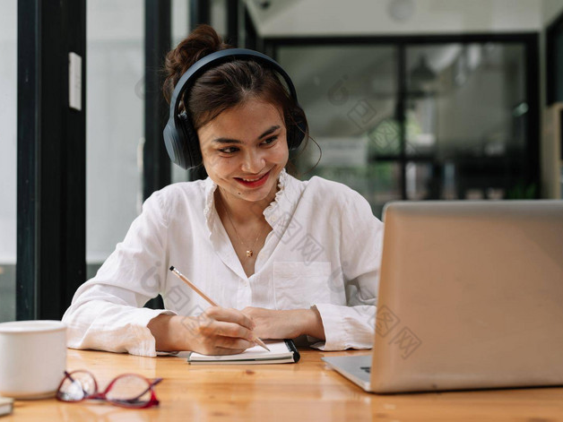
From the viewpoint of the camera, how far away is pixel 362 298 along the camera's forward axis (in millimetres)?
1550

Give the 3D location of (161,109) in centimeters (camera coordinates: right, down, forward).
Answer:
(-49, -42, 267)

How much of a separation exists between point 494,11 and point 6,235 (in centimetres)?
564

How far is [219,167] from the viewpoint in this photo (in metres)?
1.49

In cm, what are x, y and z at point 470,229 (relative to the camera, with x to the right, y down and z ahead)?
(24, 2, 83)

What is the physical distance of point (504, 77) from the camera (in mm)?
6065

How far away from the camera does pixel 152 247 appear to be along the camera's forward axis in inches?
61.6

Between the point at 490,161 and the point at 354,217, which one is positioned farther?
the point at 490,161

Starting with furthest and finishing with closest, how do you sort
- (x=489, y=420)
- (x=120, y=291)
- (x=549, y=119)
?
(x=549, y=119) > (x=120, y=291) > (x=489, y=420)

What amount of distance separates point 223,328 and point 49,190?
0.73 metres

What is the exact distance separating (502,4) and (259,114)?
538cm

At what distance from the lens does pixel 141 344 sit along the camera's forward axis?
1.20 m

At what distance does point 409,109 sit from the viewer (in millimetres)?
6152

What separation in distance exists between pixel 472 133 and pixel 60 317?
508 centimetres

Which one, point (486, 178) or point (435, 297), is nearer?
point (435, 297)

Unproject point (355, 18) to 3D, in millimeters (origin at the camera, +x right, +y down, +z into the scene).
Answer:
(707, -1845, 6208)

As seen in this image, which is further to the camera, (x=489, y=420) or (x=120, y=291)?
(x=120, y=291)

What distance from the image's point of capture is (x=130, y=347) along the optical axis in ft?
3.98

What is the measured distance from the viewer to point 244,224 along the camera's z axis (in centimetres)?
166

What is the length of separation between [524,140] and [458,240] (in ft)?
18.5

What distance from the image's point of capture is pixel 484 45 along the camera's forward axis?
6091 millimetres

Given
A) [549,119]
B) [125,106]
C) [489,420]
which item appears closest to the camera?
[489,420]

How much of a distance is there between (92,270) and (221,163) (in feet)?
3.00
